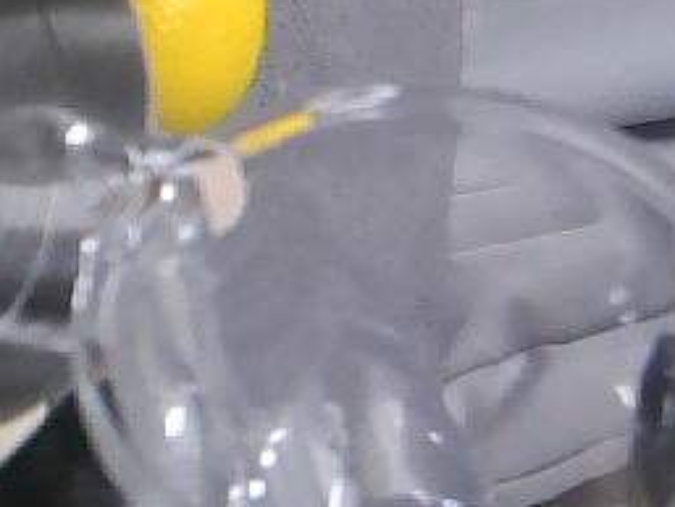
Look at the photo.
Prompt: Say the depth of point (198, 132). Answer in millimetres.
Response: That's 304 mm.

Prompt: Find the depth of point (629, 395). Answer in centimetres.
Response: The camera is 11.2 cm from point (629, 395).

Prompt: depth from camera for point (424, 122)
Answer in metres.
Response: The depth is 0.104 m.

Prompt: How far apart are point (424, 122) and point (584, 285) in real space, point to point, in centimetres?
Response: I get 2.0 cm.

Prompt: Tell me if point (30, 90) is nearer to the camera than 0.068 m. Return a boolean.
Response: False

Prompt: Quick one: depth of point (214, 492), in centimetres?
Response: About 11.9 cm from the camera.

